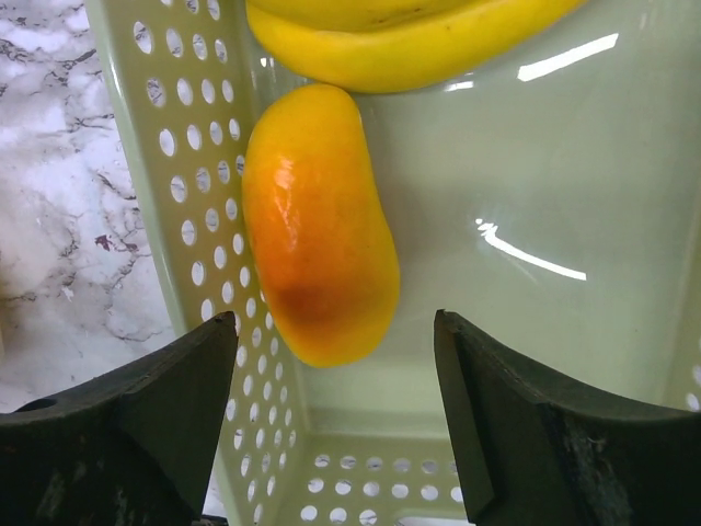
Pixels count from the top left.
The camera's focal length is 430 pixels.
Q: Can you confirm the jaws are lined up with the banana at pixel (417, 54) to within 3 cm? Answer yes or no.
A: no
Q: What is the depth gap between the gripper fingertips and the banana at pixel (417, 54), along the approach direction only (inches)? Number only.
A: 2.6
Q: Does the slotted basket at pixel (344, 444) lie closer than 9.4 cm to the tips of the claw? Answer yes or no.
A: no
